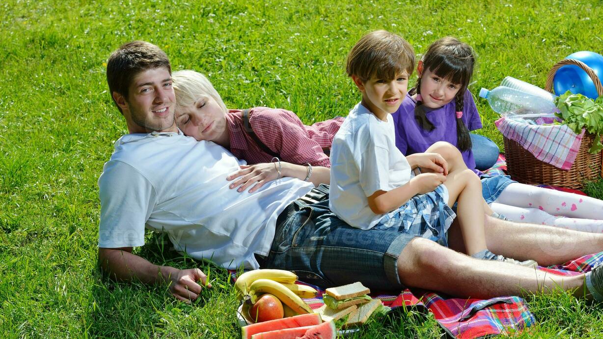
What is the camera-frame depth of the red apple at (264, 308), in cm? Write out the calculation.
Edge pixels: (249, 310), (284, 310)
Physical span parallel to the image plane ≈ 16.8 cm
Span in the image = 284 − 249 = 35 px
Focal length ≈ 680 px
Distance from the camera = focal length × physical span ÷ span in the image = 680 × 16.8 ÷ 35 = 326.4 cm
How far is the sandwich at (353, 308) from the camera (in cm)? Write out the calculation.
Edge pixels: (360, 282), (325, 317)
Physical span parallel to the image plane ≈ 23.6 cm
Span in the image = √((360 − 325)² + (317 − 282)²) = 49 px
Distance from the camera = focal length × physical span ÷ span in the image = 680 × 23.6 ÷ 49 = 327.5 cm
